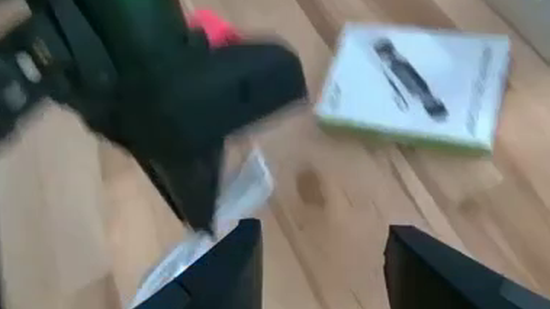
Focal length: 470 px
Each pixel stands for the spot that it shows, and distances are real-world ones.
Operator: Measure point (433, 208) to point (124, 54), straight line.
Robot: 20.7cm
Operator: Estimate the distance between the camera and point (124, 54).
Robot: 16.6cm
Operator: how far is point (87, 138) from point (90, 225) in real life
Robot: 8.2cm
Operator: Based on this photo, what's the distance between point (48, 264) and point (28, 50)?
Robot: 23.6cm
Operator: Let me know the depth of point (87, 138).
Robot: 40.2cm
